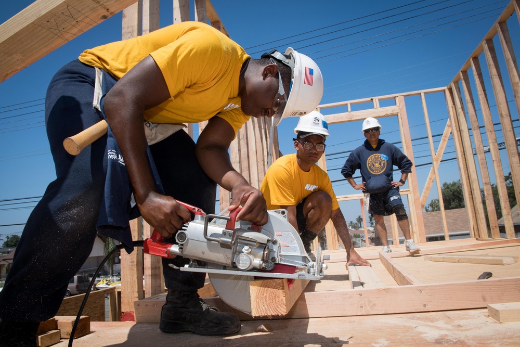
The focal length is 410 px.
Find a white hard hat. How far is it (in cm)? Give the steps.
Location: (299, 84)
Opposite edges: (295, 51), (301, 115)
Size in pixels = √((301 - 295)² + (115 - 51)²) = 64 px
True size ≈ 25.6 cm
Distance from the camera = focal length · true size / size in pixels = 410 · 25.6 / 64 = 164.0 cm
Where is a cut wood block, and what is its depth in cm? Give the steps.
Location: (274, 296)
Opposite edges: (251, 303), (308, 282)
Size in pixels = √((308 - 251)² + (303 - 282)²) = 61 px
True size ≈ 19.3 cm
Distance from the camera = focal length · true size / size in pixels = 410 · 19.3 / 61 = 129.7 cm
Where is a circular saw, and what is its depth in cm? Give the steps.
Location: (240, 253)
Opposite edges: (145, 242), (326, 265)
Size in pixels = √((326 - 145)² + (265 - 242)²) = 182 px
True size ≈ 56.8 cm
Distance from the camera = focal length · true size / size in pixels = 410 · 56.8 / 182 = 128.0 cm
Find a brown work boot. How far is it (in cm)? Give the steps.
Location: (195, 316)
Opposite edges: (162, 308), (241, 326)
Size in pixels = √((241 - 162)² + (326 - 308)²) = 81 px
True size ≈ 29.7 cm
Distance from the camera = focal length · true size / size in pixels = 410 · 29.7 / 81 = 150.3 cm
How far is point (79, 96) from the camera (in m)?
1.303
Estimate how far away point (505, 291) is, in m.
1.509
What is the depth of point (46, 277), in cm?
117.6
